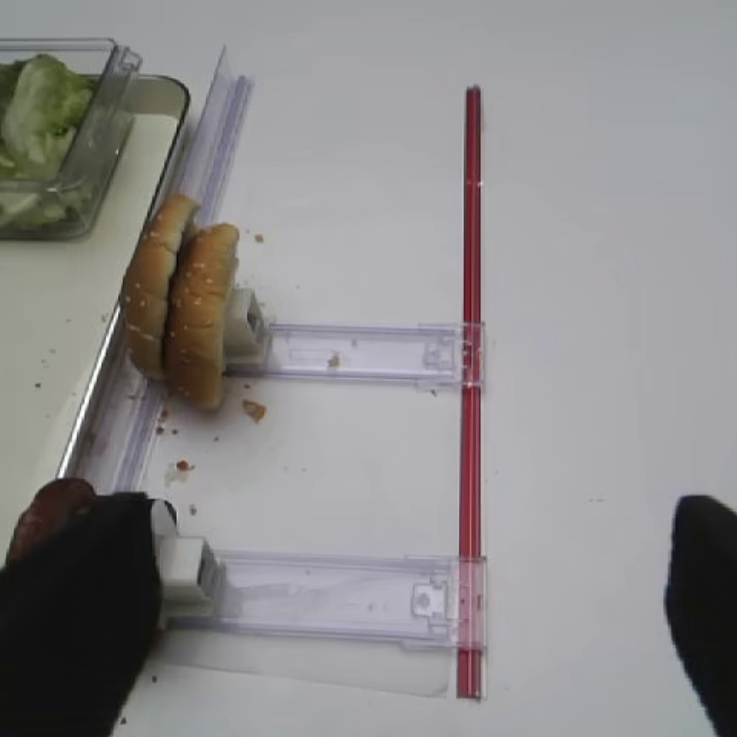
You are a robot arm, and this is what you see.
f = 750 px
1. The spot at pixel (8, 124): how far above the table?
41 millimetres.
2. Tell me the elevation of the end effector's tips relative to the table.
216 millimetres.
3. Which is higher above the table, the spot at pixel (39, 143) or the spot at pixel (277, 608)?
The spot at pixel (39, 143).
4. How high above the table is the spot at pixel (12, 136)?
40 millimetres.
